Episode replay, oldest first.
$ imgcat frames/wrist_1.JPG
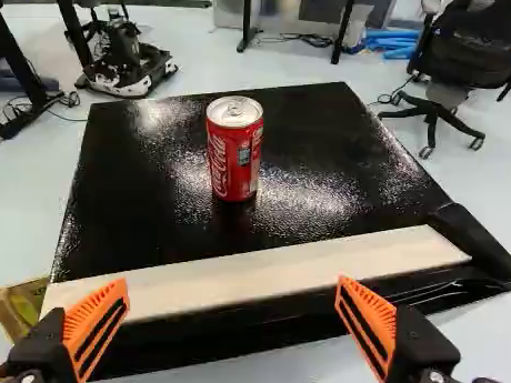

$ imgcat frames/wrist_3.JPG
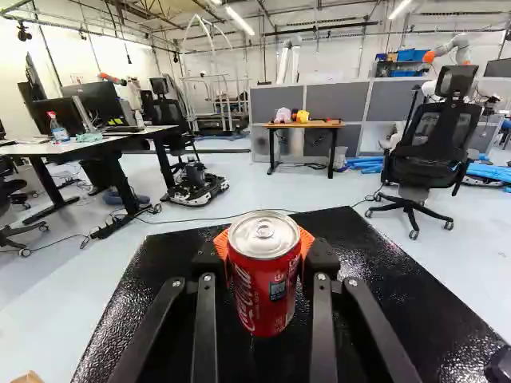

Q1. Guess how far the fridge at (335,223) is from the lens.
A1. approx. 40.6 cm

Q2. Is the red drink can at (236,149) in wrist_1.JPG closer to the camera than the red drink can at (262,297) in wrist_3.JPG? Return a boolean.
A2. false

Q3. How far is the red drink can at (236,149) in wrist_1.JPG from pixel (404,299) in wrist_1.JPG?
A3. approx. 22.2 cm

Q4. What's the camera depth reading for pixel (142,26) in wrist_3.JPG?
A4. approx. 607.9 cm

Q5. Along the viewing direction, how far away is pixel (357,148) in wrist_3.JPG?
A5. approx. 293.9 cm

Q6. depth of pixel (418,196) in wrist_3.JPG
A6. approx. 167.3 cm

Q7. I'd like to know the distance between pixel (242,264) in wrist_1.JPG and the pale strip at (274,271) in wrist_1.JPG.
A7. approx. 3.3 cm

